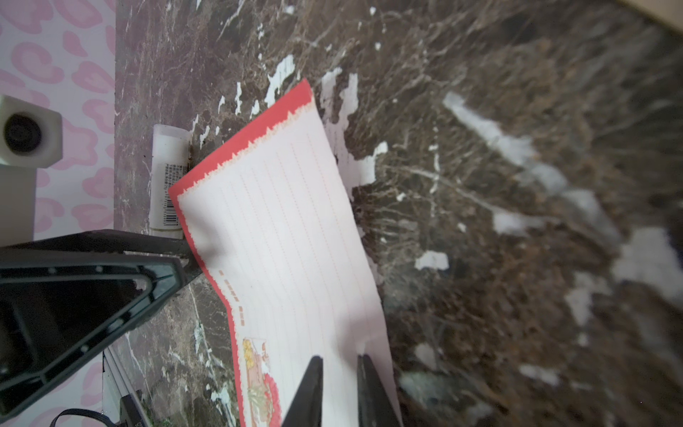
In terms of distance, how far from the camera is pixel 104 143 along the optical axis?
483 millimetres

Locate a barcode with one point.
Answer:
(166,185)

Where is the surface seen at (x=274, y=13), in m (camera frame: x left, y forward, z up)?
(0.038, 0.137, 0.108)

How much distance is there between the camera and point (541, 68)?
0.064m

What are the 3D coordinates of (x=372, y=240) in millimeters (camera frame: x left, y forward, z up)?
(-13, 96, -10)

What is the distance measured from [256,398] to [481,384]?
0.421ft

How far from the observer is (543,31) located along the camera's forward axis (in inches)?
2.51

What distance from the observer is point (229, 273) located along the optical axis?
0.152 metres

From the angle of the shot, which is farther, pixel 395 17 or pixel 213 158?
pixel 213 158

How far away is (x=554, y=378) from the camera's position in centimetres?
6.2

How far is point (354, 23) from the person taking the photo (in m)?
0.102

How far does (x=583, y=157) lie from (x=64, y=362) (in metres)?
0.198

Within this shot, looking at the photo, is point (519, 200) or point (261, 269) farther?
point (261, 269)

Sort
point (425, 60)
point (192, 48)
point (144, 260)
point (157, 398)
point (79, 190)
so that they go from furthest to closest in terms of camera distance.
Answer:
point (79, 190), point (157, 398), point (192, 48), point (144, 260), point (425, 60)

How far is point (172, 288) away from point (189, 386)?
0.510 ft

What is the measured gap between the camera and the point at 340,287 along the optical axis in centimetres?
10.5

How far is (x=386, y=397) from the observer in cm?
6.9

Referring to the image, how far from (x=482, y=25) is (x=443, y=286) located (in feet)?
0.252
